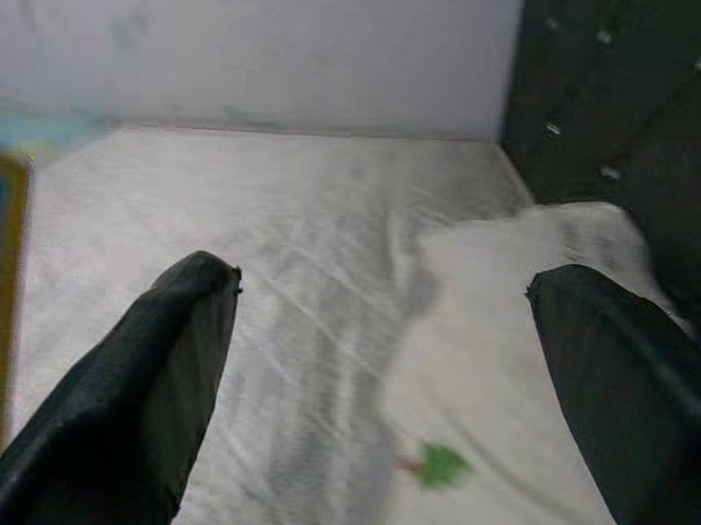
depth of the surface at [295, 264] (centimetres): 79.0
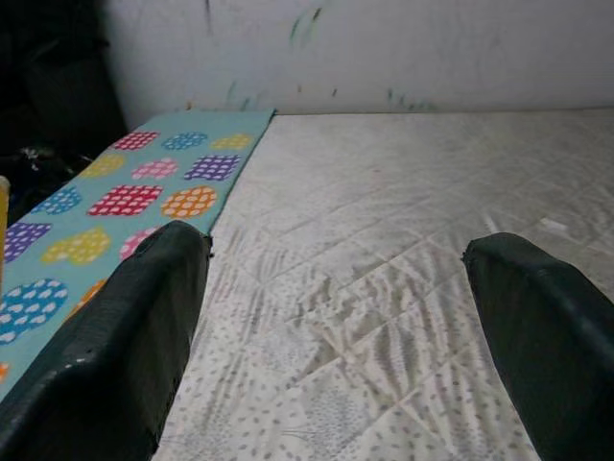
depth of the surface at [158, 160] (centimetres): 104.7
